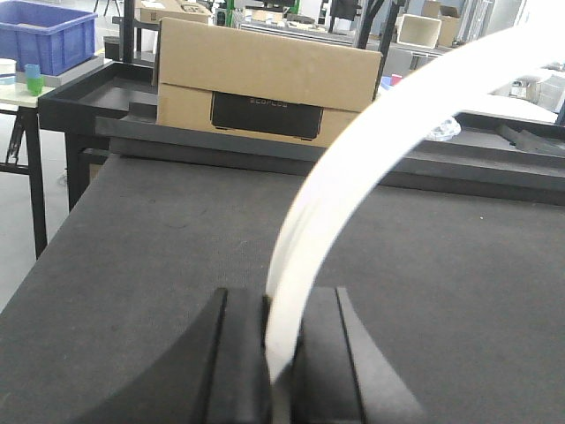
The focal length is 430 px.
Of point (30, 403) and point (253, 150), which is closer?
point (30, 403)

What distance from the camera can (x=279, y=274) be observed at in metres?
0.093

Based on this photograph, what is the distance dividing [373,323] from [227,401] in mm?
558

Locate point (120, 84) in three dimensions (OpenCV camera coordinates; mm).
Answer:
(-573, -408, 1655)

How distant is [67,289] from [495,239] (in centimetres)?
76.2

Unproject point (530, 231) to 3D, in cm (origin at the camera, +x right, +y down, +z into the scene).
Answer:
(53.6, 8.2, 91.1)

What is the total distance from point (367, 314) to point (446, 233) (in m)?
0.336

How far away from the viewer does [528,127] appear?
1929mm

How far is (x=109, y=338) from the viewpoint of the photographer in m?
0.501

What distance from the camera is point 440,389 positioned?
1.668ft

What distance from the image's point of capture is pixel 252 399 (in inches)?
2.82

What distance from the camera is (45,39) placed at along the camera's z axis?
1315mm

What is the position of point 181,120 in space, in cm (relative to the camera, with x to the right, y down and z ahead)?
(-19.1, -15.1, 91.7)

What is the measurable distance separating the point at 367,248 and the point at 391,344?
0.719 feet

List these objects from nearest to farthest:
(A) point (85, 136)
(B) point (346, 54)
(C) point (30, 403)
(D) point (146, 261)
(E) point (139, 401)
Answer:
(E) point (139, 401), (C) point (30, 403), (D) point (146, 261), (B) point (346, 54), (A) point (85, 136)

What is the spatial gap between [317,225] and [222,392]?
0.037 m

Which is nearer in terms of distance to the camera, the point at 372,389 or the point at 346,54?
the point at 372,389

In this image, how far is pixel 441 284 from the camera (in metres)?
0.695

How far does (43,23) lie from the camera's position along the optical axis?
1602mm

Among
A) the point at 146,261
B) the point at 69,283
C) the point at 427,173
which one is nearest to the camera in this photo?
the point at 69,283

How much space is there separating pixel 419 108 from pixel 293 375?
0.187 feet

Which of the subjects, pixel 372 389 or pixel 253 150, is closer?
pixel 372 389

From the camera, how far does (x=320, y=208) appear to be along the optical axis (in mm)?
91
